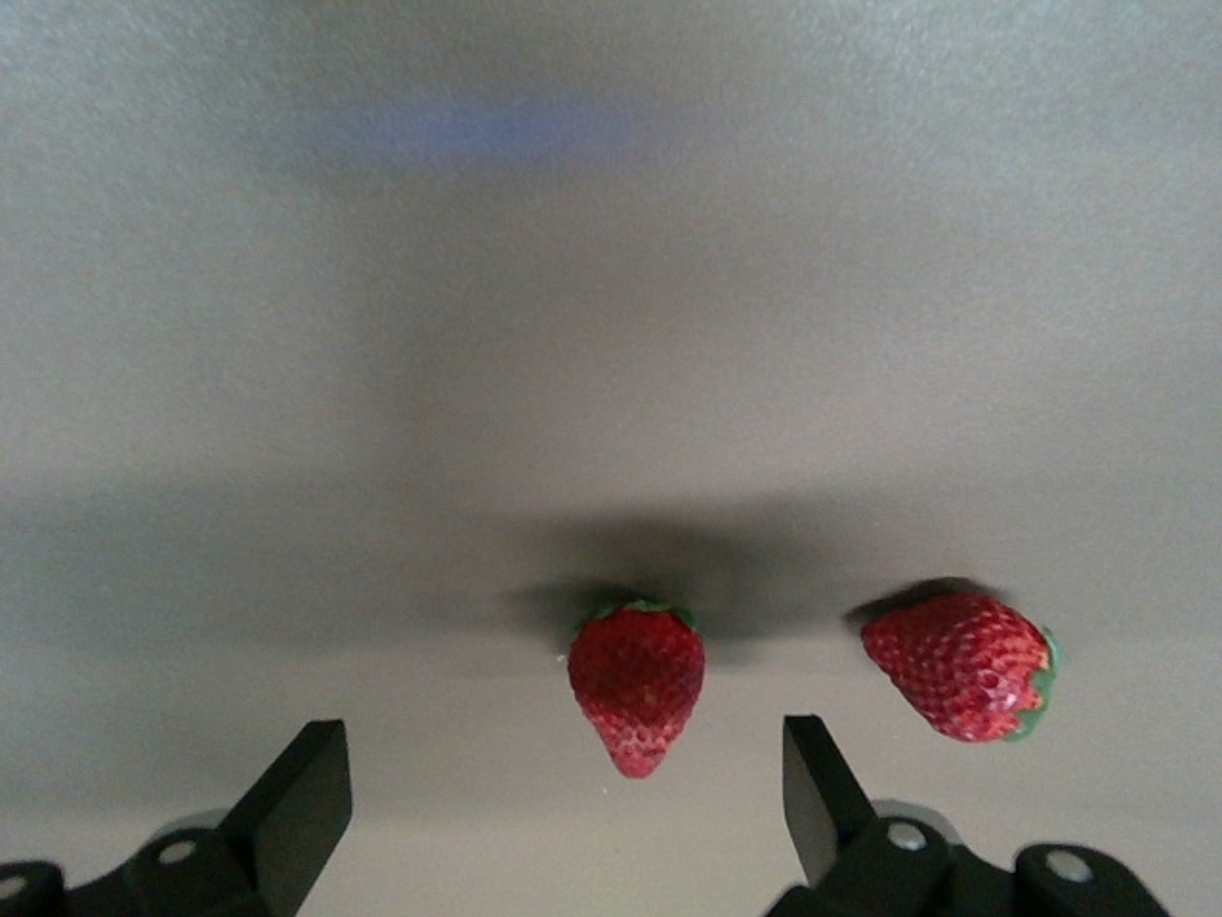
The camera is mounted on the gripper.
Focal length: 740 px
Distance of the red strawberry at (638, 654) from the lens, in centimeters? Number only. 15.9
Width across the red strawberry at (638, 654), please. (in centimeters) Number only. 3.0
